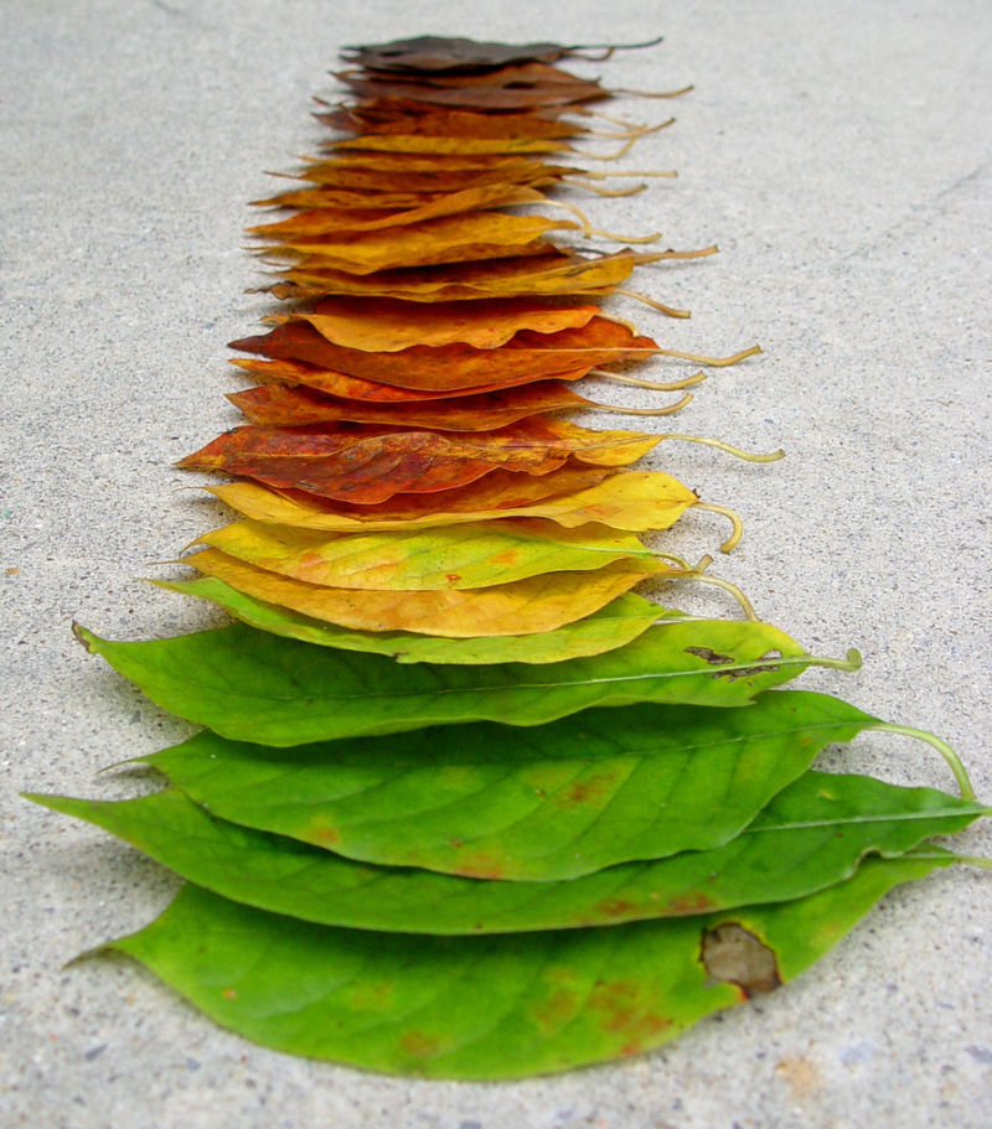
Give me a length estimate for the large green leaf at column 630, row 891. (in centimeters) 14.1
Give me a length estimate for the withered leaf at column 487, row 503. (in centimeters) 9.3
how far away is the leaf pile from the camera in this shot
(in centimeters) 29.5
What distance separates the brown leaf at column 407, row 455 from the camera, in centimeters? 34.1
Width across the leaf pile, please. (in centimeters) 13.7
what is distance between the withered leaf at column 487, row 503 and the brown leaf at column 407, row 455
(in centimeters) 2.0
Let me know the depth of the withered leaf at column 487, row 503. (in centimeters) 33.4
